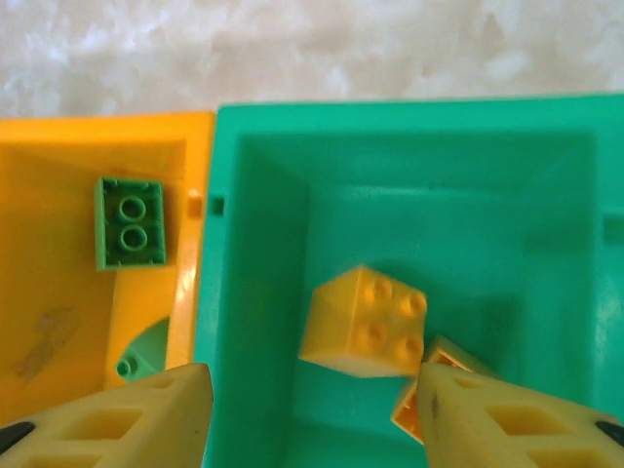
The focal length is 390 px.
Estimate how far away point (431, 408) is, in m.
0.08
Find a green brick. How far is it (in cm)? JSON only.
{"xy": [129, 205], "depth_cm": 20.5}
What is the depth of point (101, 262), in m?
0.19
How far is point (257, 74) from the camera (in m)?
0.22
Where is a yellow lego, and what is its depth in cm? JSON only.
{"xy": [365, 327], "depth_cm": 14.1}
